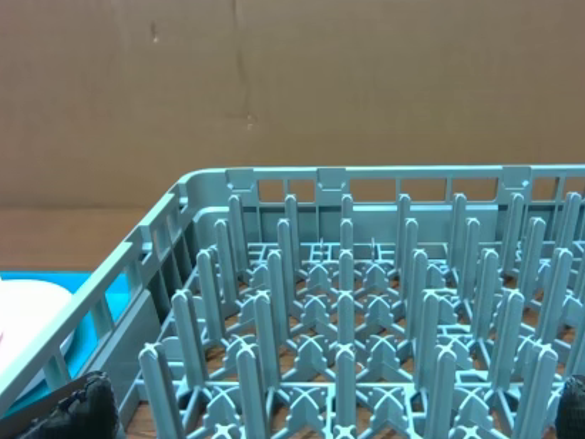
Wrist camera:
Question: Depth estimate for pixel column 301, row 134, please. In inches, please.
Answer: about 23.3 in

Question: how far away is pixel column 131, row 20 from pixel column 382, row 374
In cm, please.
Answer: about 48.9 cm

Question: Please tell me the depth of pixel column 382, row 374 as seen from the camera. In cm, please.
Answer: about 33.3 cm

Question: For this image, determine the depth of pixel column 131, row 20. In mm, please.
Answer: about 565 mm

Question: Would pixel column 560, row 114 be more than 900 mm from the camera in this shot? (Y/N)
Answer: N

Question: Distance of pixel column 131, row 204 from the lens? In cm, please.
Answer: about 68.4 cm

